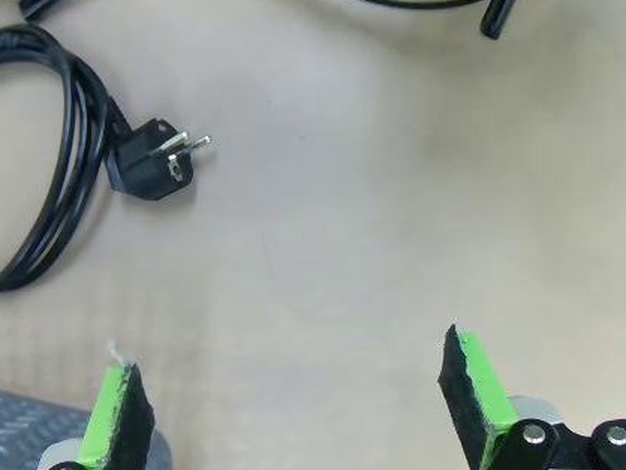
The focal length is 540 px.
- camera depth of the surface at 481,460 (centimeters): 10.3
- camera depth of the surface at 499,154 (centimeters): 27.6
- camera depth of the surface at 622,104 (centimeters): 27.3
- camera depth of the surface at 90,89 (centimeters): 26.5
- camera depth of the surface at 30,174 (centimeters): 28.2
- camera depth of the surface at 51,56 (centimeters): 26.2
